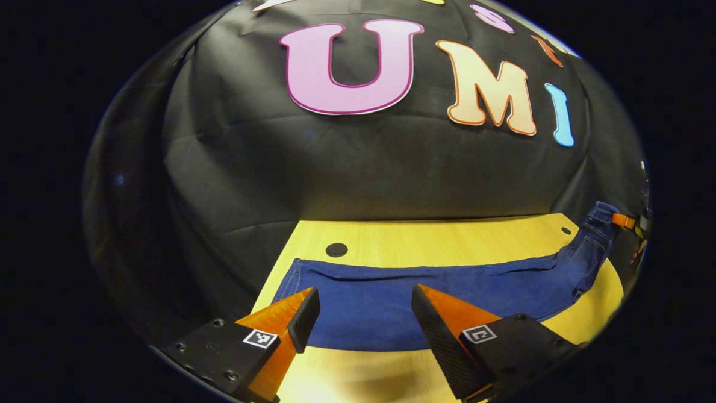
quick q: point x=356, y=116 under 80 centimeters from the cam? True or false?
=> true
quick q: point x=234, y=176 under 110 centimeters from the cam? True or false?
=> true
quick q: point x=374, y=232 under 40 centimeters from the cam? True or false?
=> false
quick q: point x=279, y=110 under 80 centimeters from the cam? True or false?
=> true
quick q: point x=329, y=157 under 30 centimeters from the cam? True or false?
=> false
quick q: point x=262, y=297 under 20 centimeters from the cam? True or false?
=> false
